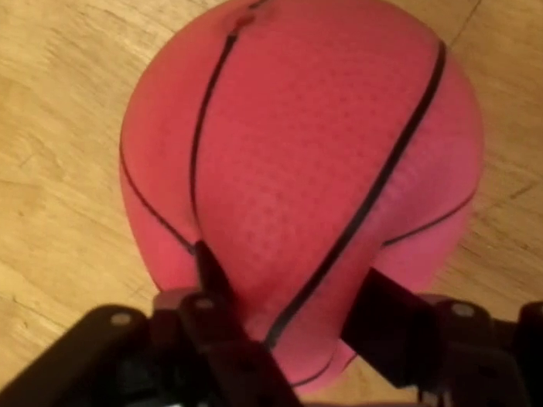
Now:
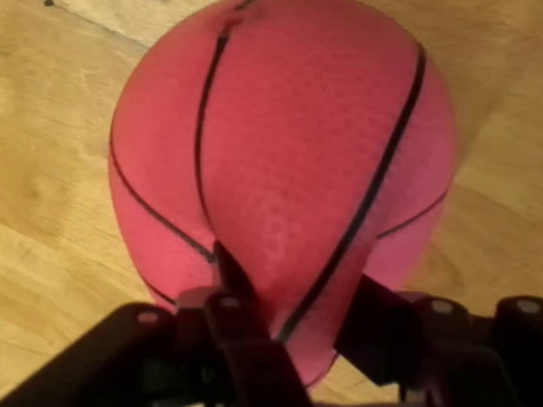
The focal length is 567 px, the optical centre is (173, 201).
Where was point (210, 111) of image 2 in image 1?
moved
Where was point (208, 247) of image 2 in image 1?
moved
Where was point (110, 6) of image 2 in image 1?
out of view
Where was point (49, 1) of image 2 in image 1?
out of view
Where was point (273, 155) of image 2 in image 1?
moved
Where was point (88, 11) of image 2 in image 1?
out of view
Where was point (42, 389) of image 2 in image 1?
on the gripper
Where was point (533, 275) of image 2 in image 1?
out of view
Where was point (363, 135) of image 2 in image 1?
moved
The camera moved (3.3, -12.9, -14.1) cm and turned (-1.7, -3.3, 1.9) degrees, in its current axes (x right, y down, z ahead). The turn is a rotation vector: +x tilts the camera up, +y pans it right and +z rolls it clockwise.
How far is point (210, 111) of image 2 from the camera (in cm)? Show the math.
Match in image 1: it moved, so can't triangulate
Depth ~ 14.6 cm
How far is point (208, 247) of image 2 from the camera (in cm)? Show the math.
Match in image 1: it moved, so can't triangulate
Depth ~ 14.9 cm
